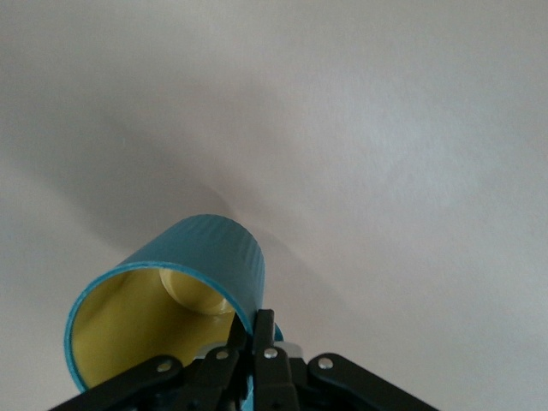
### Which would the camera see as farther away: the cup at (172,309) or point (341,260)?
point (341,260)

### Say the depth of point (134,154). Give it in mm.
254 millimeters from the camera.

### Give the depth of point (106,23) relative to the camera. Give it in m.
Depth: 0.228 meters.

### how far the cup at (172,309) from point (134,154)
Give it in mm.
roughly 121 millimeters

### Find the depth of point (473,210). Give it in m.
Estimated at 0.262 meters.

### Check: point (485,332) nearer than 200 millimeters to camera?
no

